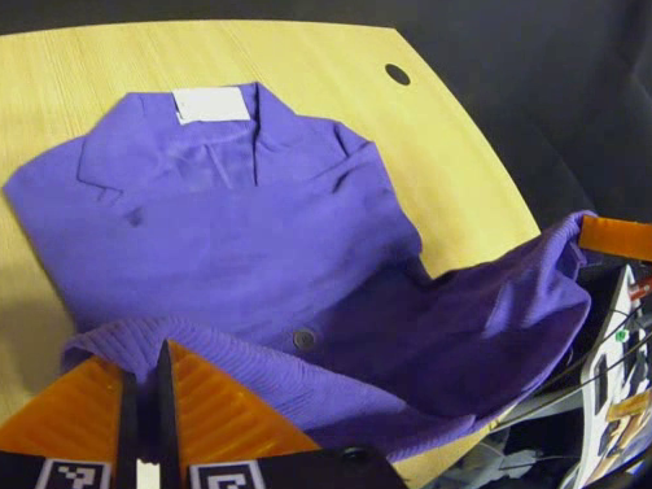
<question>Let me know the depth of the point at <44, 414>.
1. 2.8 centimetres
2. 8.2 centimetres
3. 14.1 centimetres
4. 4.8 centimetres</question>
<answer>2. 8.2 centimetres</answer>
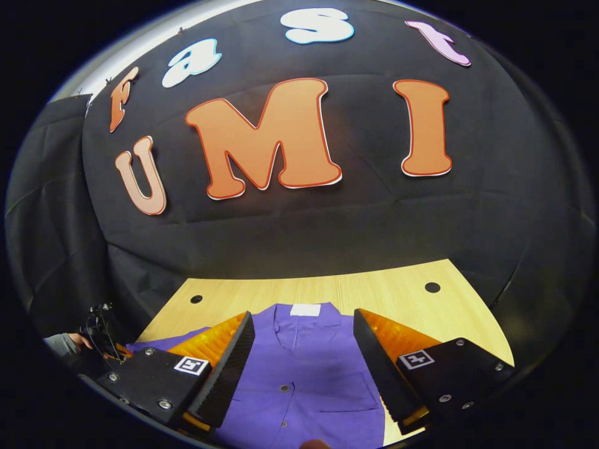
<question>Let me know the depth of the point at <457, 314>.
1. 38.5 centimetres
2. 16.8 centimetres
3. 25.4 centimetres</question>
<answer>1. 38.5 centimetres</answer>
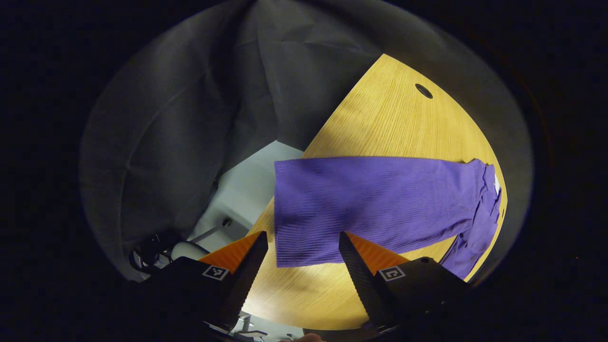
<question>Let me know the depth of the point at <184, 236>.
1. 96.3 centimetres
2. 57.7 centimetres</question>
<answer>2. 57.7 centimetres</answer>
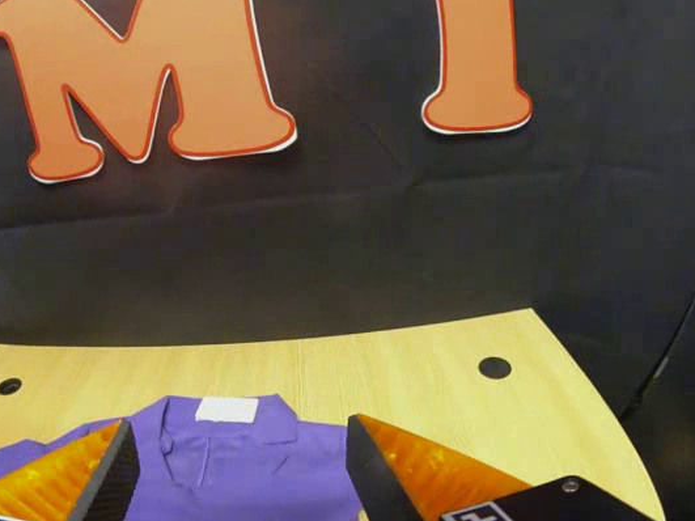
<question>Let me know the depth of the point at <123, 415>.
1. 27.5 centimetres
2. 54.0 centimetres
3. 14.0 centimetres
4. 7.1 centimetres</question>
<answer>2. 54.0 centimetres</answer>
